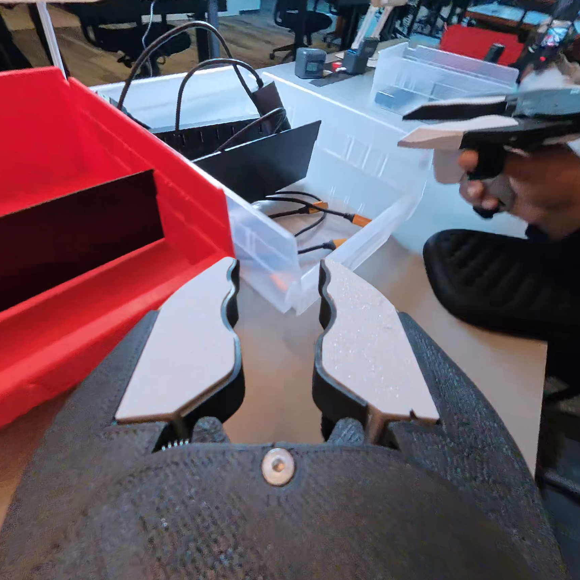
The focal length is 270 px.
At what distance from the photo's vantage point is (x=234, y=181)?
0.918 ft

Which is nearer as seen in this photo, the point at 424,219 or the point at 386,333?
the point at 386,333

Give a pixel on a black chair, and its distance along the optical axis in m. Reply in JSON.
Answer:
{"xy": [500, 272], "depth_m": 0.290}

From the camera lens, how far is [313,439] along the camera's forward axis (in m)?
0.193

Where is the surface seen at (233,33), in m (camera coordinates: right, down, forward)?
(-0.831, -3.785, 3.814)

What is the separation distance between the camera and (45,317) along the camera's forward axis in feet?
0.703

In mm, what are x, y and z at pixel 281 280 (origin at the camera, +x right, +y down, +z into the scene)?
(-7, -9, 202)

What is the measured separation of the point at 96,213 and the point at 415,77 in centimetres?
70.2

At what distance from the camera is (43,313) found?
0.216m

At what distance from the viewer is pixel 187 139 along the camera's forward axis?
0.295 metres

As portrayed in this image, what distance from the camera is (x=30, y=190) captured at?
0.990 feet

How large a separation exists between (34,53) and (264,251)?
148.59 inches

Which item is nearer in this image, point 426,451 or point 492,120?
point 426,451

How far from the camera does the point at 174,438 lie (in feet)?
0.211

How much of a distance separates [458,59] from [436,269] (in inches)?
28.60

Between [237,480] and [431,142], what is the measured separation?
0.301 meters

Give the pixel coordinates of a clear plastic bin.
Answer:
(264,254)

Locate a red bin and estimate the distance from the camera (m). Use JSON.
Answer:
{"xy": [61, 166], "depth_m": 0.313}

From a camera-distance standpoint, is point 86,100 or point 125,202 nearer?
point 125,202

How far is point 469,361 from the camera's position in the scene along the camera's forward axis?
245mm
